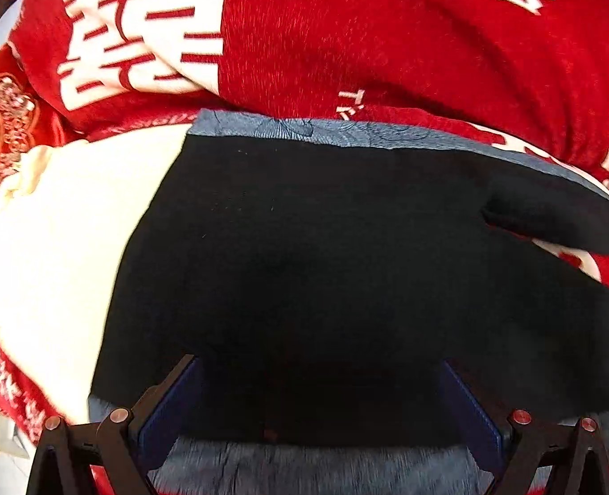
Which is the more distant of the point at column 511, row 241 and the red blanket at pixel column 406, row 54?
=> The red blanket at pixel column 406, row 54.
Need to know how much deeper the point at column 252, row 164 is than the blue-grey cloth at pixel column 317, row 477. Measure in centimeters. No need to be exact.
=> Roughly 14 cm.
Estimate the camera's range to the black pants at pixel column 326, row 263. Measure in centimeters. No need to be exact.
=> Roughly 18 cm.
